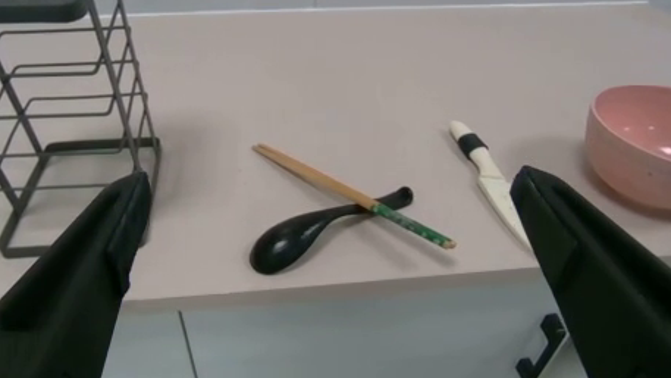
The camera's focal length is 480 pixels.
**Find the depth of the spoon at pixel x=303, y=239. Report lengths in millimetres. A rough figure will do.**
368 mm

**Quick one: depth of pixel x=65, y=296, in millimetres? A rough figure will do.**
81 mm

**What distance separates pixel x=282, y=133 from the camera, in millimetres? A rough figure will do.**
524 mm

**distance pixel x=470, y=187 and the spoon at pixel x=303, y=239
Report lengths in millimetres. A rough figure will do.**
184 mm

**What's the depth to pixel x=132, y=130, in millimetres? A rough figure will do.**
514 mm

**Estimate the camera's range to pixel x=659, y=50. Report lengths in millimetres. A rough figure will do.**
771 mm

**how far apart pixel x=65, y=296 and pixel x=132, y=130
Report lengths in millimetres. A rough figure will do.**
474 mm

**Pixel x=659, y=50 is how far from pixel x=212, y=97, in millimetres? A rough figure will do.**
671 mm

